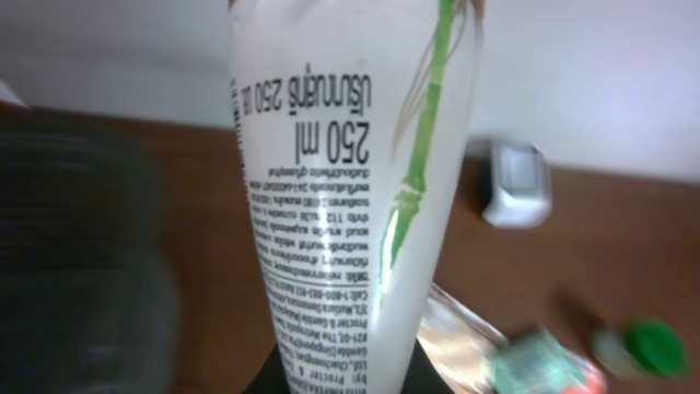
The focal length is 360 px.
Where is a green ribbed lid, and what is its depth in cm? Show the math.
Position in the image: (654, 348)
Edges: (639, 365), (675, 334)
Apparent span = sqrt((675 - 639)^2 + (365 - 334)^2) = 48 px
Physical span: about 6.7 cm
Distance = focal length * physical span / apparent span = 360 * 6.7 / 48 = 50.2 cm
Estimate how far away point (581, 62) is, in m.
0.483
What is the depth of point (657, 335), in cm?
47.7
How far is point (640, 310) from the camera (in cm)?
58.8
